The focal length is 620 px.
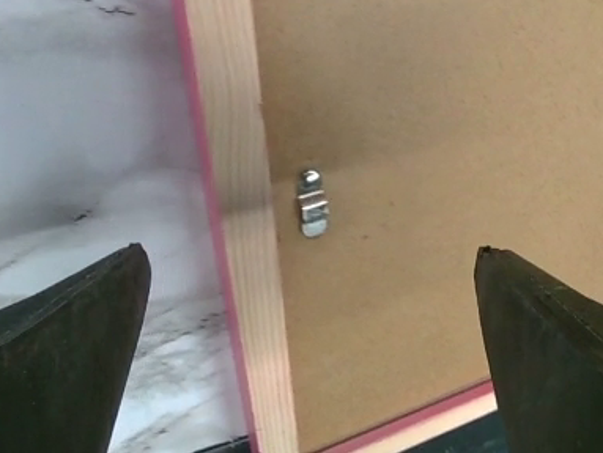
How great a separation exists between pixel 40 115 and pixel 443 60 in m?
0.111

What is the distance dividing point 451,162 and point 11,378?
5.86 inches

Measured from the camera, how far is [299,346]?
0.221m

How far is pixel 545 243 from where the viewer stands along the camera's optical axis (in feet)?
0.791

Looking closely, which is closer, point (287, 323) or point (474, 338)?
point (287, 323)

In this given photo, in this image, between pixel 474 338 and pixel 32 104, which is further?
pixel 474 338

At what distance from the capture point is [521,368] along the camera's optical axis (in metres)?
0.115

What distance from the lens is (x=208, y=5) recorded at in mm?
137

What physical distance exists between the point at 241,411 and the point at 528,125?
147mm

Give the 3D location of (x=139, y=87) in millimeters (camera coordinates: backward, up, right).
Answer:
(-154, 35, -40)

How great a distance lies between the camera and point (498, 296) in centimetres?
13.1

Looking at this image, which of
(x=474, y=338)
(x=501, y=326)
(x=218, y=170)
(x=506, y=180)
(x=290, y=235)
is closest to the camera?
(x=501, y=326)

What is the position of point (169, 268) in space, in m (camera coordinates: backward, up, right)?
(-0.188, -0.012, -0.039)

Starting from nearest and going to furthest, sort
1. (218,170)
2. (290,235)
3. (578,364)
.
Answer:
1. (578,364)
2. (218,170)
3. (290,235)

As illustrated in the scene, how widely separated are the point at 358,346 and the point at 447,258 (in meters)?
0.047

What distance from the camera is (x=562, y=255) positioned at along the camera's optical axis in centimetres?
25.0

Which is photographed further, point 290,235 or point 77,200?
point 290,235

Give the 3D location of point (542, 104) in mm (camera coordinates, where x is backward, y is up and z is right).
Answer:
(-202, 42, 82)

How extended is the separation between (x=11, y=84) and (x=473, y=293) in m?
0.177

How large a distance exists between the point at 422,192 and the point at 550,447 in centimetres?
11.3

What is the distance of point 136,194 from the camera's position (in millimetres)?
170

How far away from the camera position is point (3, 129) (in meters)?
0.148

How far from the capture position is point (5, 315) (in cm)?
10.3
